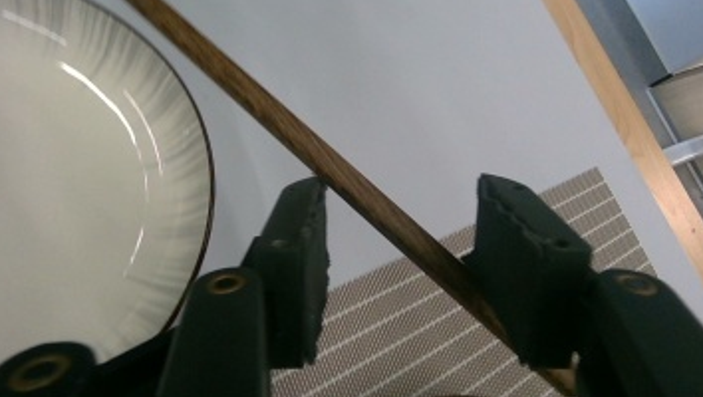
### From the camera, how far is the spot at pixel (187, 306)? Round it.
6 cm

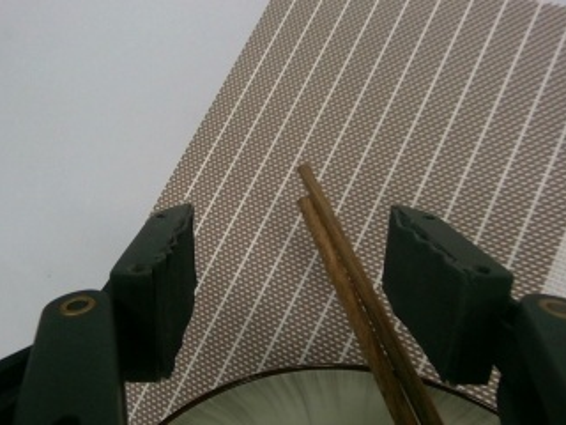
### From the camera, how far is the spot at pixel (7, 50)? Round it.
22 cm

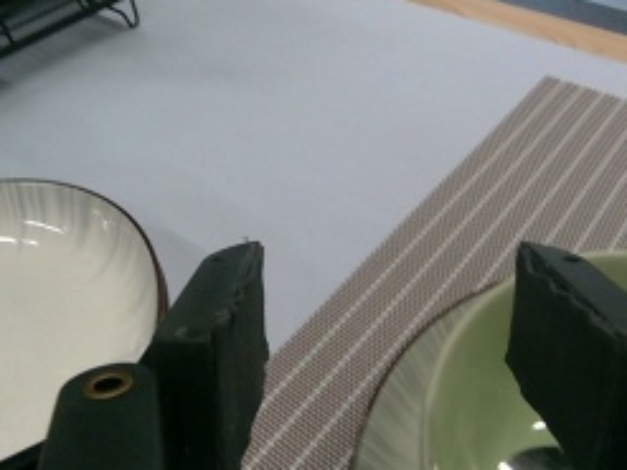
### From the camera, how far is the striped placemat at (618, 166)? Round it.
29 cm

